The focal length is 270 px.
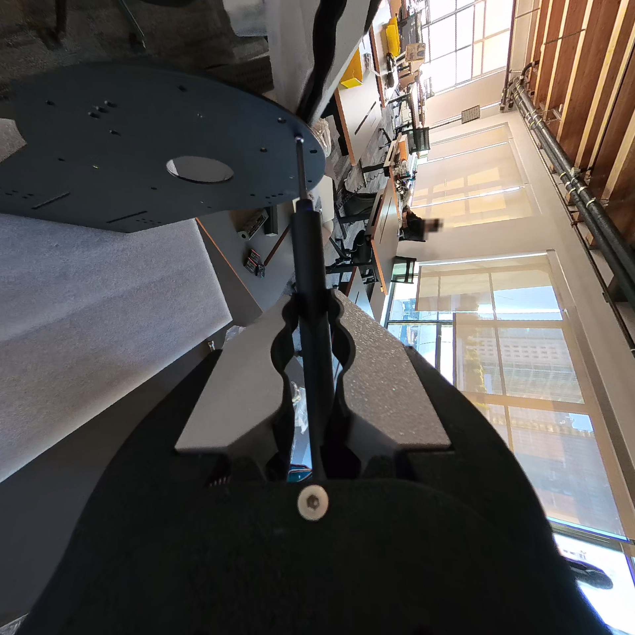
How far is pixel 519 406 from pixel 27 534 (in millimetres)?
4053

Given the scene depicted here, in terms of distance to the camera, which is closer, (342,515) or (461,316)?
(342,515)

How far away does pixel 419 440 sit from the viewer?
6.5 centimetres

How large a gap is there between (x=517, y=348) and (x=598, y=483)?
5.100ft

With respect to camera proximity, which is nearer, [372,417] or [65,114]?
[372,417]

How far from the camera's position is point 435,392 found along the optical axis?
7.7 centimetres

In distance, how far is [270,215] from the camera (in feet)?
3.604

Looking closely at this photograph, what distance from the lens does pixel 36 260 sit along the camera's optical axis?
9.82 inches

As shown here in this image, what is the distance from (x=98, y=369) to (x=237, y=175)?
0.270 m

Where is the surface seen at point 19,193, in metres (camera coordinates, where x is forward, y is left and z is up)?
(0.189, 0.211, 0.088)

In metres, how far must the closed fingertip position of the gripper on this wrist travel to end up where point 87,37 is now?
1.855

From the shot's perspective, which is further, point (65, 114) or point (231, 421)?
point (65, 114)

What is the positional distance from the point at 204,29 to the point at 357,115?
3.666 feet

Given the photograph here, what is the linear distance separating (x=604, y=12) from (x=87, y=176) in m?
6.784

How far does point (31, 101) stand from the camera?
0.107 m

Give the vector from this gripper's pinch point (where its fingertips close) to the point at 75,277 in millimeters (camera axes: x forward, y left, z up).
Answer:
(121, 248, 28)

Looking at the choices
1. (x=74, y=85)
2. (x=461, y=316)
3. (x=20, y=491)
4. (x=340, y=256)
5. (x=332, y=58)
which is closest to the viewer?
(x=74, y=85)

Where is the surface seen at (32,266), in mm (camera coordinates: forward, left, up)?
(247, 264, 47)

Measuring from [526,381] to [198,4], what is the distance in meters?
4.592

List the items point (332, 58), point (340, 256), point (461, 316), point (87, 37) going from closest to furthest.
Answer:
point (332, 58), point (87, 37), point (340, 256), point (461, 316)

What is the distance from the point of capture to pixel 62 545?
0.268 meters

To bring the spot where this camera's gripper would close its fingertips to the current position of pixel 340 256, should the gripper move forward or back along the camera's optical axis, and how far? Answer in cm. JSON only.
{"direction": "forward", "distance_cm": 322.3}

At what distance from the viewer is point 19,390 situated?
0.786 feet

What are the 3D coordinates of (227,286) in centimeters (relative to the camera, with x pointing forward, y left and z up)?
(46.7, 15.8, 5.5)

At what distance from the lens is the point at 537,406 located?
3.095 m

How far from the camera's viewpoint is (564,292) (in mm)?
3647

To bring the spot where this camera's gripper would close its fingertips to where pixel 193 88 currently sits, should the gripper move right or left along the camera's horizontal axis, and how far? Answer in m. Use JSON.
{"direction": "left", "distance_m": 0.047}
